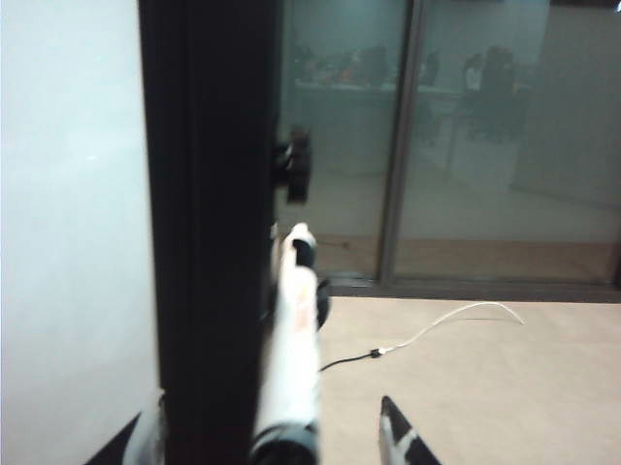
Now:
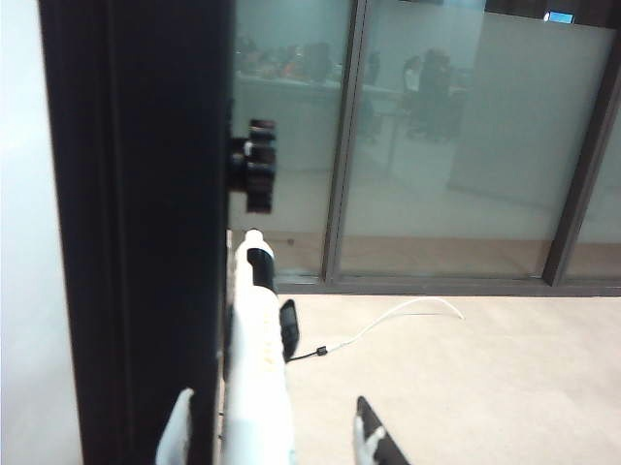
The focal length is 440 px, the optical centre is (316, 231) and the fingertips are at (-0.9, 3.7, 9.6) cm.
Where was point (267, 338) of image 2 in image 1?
[303, 307]
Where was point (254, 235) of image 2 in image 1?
[299, 228]
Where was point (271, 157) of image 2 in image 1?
[306, 160]
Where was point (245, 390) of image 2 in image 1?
[282, 346]
